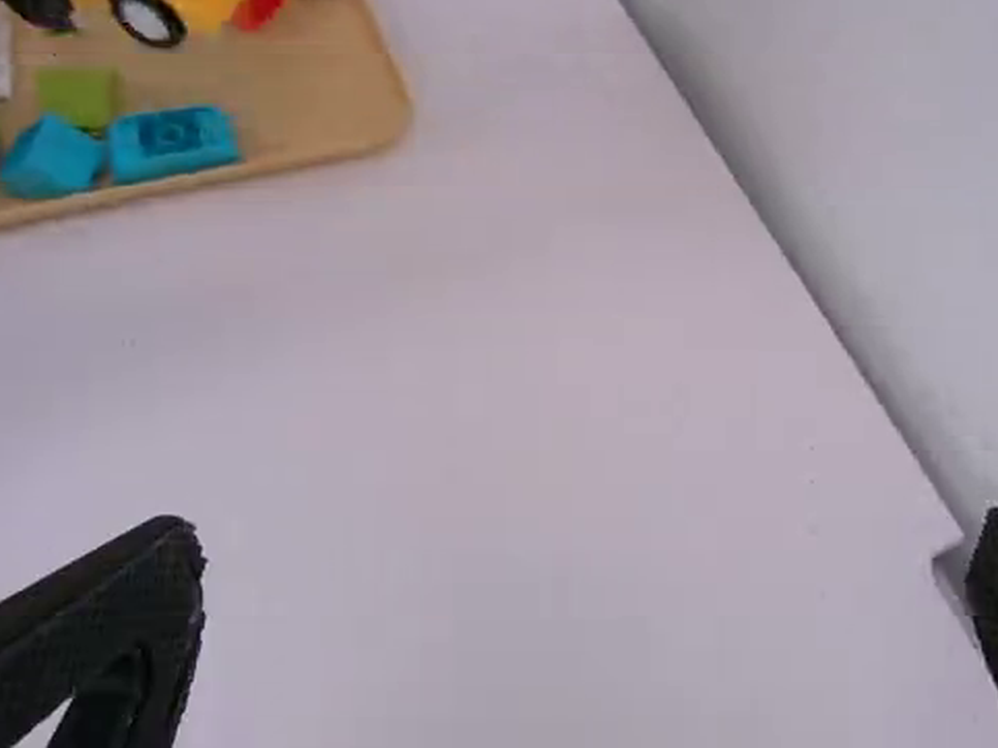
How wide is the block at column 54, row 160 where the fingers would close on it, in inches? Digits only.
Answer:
1.6
